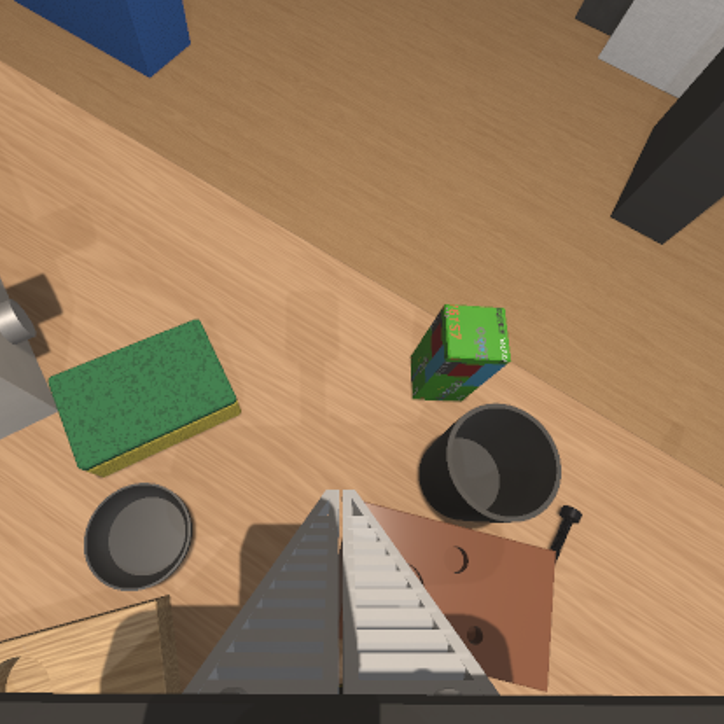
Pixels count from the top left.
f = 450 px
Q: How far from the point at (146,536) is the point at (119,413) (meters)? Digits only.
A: 0.069
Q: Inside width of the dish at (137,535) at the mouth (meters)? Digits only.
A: 0.050
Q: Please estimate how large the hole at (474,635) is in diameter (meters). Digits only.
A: 0.007
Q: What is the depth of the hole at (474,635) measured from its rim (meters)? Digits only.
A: 0.008
